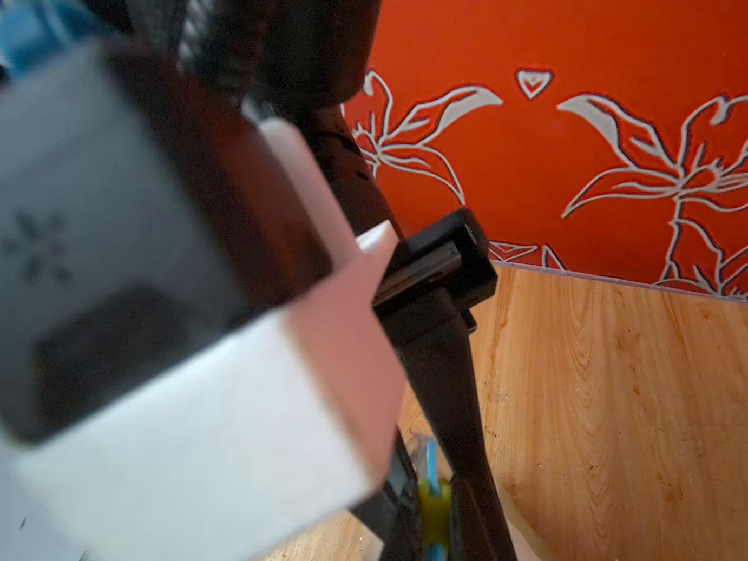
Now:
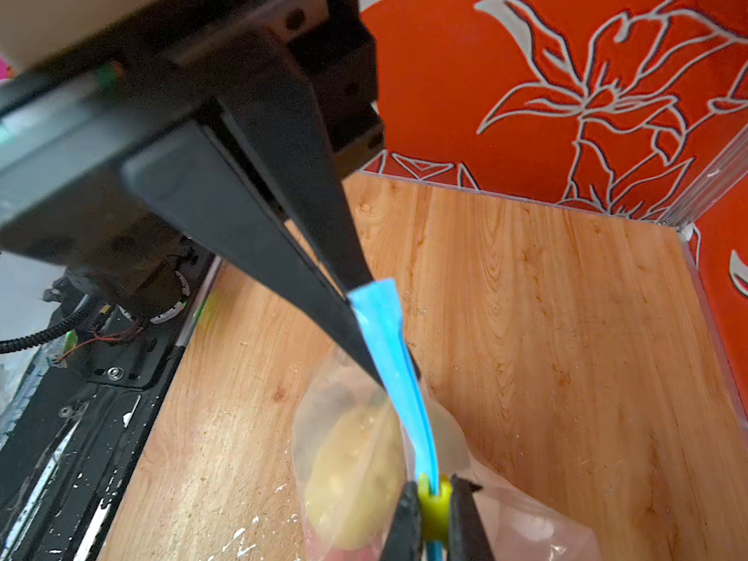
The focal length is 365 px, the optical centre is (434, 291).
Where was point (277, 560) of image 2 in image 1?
out of view
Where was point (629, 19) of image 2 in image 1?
[727, 102]
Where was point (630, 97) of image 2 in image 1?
[735, 175]
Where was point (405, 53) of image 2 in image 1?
[491, 151]
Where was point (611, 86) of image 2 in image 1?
[711, 166]
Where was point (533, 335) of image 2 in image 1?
[632, 435]
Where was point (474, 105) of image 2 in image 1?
[559, 191]
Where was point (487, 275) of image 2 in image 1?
[575, 361]
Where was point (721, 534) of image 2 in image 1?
out of view
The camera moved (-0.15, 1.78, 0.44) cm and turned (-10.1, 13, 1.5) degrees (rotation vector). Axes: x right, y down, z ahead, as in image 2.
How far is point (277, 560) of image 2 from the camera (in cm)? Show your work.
Match in image 1: out of view, so can't triangulate
Depth by eye ≈ 34.5 cm
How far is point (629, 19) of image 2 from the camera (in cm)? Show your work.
Match in image 1: (727, 102)
Lens distortion: small, but non-square pixels can throw off triangulation
Depth by eye ≈ 44.9 cm
